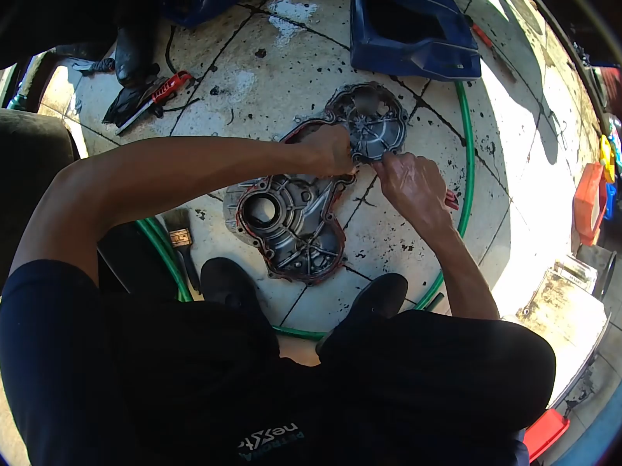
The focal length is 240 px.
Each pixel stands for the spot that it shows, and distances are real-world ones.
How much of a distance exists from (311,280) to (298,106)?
0.34 metres

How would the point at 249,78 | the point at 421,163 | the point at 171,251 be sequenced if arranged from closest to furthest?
the point at 421,163
the point at 249,78
the point at 171,251

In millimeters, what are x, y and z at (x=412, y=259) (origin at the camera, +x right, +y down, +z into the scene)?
(235, 59, 514)

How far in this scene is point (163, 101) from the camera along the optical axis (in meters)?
0.35

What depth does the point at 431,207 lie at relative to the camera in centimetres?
28.6

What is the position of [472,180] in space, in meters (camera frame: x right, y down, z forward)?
(0.376, -0.125, 0.456)

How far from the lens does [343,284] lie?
512 mm

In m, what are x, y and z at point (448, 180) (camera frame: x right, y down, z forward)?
(0.312, -0.121, 0.471)

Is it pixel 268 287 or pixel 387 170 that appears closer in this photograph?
pixel 387 170

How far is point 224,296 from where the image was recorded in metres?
0.43

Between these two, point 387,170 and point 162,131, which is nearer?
point 387,170

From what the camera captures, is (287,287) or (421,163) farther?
(287,287)

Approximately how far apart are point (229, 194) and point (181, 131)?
167 millimetres

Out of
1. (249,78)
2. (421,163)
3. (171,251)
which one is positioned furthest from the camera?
(171,251)

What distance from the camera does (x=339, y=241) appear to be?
450 millimetres

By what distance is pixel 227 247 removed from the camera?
0.46m

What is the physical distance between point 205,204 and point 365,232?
0.32 metres

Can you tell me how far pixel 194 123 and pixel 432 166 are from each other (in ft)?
1.38

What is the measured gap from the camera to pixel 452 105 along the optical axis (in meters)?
0.43

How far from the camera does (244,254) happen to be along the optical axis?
468mm

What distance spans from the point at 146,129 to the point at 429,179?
1.713 ft

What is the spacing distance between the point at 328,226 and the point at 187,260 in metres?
0.30

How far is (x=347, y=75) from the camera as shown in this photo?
39.3 centimetres
